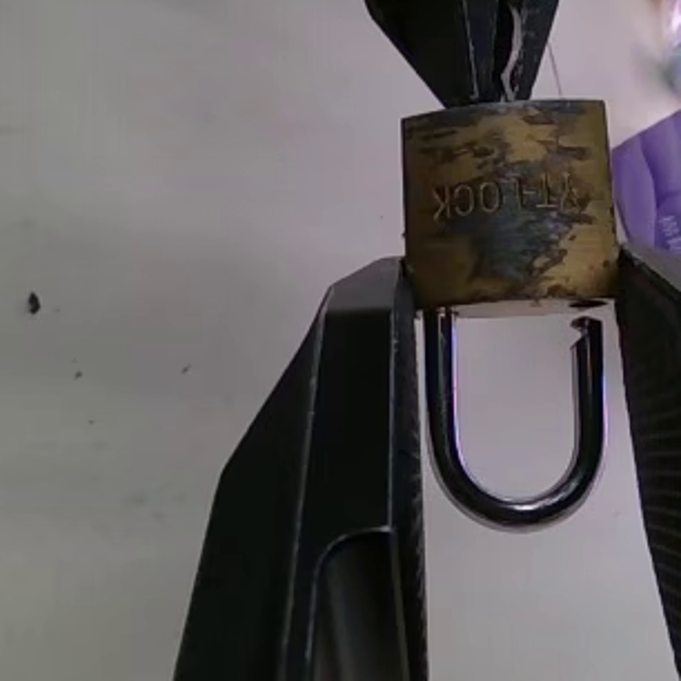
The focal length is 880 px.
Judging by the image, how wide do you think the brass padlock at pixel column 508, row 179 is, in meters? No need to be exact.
0.02 m
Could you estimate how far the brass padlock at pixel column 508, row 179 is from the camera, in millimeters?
97 mm
